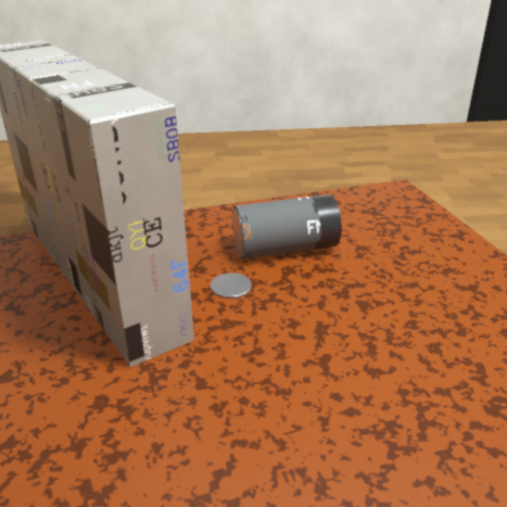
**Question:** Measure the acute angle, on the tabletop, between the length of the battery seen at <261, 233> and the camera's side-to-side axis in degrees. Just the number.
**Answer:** 14

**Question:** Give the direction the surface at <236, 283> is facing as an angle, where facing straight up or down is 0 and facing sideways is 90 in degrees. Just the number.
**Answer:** 0

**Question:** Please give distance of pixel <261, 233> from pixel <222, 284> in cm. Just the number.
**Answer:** 3.8

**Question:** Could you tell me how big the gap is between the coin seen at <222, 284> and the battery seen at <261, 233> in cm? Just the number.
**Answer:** 1.2

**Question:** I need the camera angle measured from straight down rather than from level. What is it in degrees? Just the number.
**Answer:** 59

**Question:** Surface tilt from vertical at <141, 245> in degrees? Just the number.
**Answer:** 0

